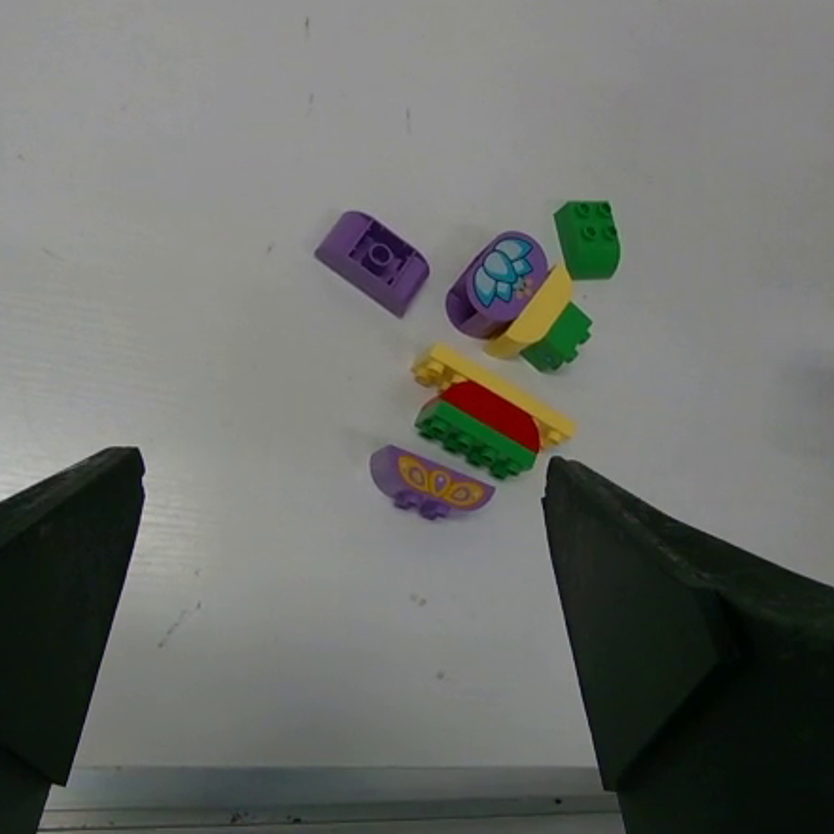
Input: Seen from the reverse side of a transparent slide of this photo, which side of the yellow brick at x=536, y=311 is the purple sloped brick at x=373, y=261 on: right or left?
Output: right
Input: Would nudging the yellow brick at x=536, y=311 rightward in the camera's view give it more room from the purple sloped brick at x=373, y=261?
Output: yes
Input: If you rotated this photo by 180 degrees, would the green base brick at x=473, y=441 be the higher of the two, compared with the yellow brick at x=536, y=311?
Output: yes
